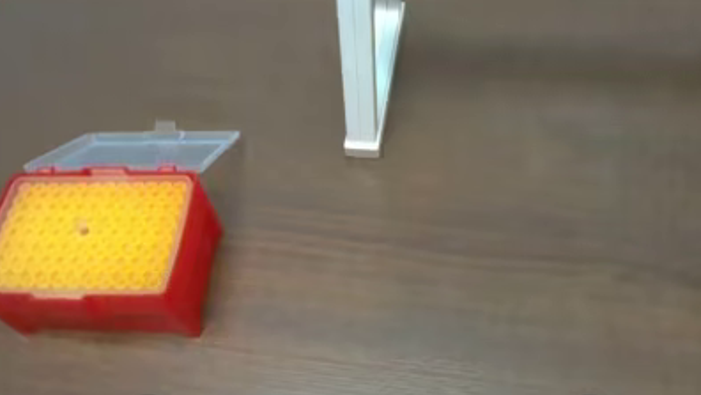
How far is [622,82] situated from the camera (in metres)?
0.442

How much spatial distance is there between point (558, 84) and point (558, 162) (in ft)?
0.252

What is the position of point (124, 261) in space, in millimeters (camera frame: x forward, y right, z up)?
(325, -125, -36)

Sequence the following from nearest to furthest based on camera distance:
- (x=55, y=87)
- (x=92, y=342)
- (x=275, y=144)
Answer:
(x=92, y=342), (x=275, y=144), (x=55, y=87)

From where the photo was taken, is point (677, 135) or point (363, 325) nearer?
point (363, 325)

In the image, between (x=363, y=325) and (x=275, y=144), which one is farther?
(x=275, y=144)

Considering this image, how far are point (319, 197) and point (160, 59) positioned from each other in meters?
0.212

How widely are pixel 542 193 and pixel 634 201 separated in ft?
0.196

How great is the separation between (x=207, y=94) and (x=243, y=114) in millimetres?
41

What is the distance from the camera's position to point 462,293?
13.98 inches

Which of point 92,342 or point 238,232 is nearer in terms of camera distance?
point 92,342

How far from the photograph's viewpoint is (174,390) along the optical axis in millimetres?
338

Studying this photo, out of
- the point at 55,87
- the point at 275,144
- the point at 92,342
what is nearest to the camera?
the point at 92,342

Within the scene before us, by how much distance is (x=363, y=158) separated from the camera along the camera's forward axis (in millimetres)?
425

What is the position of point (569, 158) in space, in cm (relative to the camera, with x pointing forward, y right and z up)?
(40.6, 15.4, 2.7)

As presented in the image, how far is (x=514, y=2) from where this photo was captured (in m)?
0.508

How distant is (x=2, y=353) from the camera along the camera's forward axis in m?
0.364

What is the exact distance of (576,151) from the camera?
1.340 feet

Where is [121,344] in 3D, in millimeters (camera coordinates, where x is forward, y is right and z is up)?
(359, -142, -91)

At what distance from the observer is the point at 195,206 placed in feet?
1.154

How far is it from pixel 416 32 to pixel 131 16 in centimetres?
26.5

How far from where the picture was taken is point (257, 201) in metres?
0.413

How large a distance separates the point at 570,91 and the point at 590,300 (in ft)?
0.577
